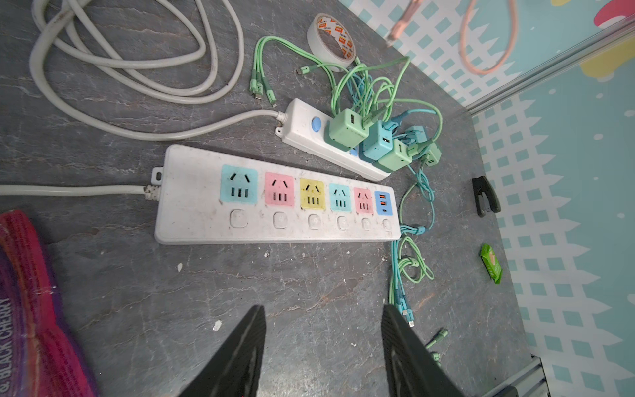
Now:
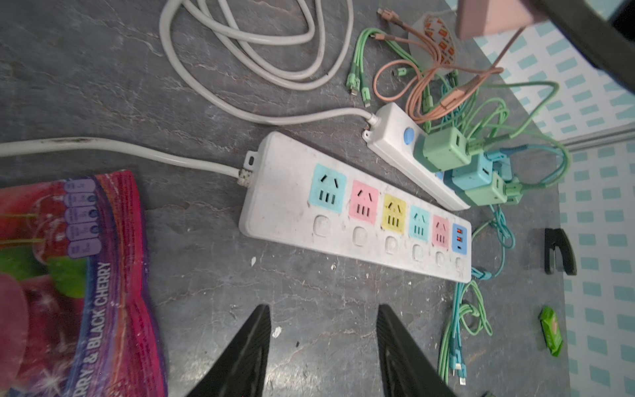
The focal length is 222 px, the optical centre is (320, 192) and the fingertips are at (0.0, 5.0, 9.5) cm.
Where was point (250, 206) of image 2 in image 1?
[159, 215]
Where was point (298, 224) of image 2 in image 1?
[212, 222]
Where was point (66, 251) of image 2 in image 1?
out of view
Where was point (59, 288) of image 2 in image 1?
out of view
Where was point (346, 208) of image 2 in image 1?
[261, 198]
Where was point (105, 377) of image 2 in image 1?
out of view
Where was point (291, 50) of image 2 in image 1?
[186, 69]
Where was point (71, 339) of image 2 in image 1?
out of view
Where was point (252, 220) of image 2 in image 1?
[161, 227]
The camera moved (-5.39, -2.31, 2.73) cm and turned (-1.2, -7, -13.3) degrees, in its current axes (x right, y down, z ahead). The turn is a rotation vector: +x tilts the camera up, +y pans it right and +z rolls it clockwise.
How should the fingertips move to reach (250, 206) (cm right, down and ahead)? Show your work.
In image 1: (159, 215)
Lens distortion: small
Corrected for the turn = (159, 215) rotated by (1.2, 7, 13.3) degrees = (197, 177)
Disparity in x = 197 - 250 = -53 px
Pixels from centre = 197 - 320 = -123 px
Depth = (focal length · move right - pixels from centre · move ahead) / disparity = (222 · (-5.39) - (-123) · 2.73) / (-53) = (-1196.58 - (-335.79)) / (-53) = -860.79 / (-53) = 16.2 cm
Right of the camera = (x - centre x) · depth / focal length = (250 - 320) · 16.2 / 222 = -5.1 cm
Down from the camera = (y - centre y) · depth / focal length = (206 - 192) · 16.2 / 222 = 1.0 cm
From the fingertips = (right, down, depth) - fingertips = (-5.1, 1.0, 16.2) - (0.0, 5.0, 9.5) = (-5.1, -4.0, 6.7) cm
Would closing now pinch that exact spot? no
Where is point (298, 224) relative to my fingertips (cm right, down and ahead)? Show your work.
In image 1: (212, 222)
Lens distortion: small
Corrected for the turn = (212, 222) rotated by (1.2, 7, 13.3) degrees = (241, 195)
Disparity in x = 241 - 298 = -57 px
Pixels from centre = 241 - 320 = -79 px
Depth = (focal length · move right - pixels from centre · move ahead) / disparity = (222 · (-5.39) - (-79) · 2.73) / (-57) = (-1196.58 - (-215.67)) / (-57) = -980.91 / (-57) = 17.2 cm
Right of the camera ≈ -1.7 cm
Down from the camera ≈ 2.3 cm
From the fingertips = (right, down, depth) - fingertips = (-1.7, 2.3, 17.2) - (0.0, 5.0, 9.5) = (-1.7, -2.7, 7.7) cm
Would closing now pinch that exact spot? no
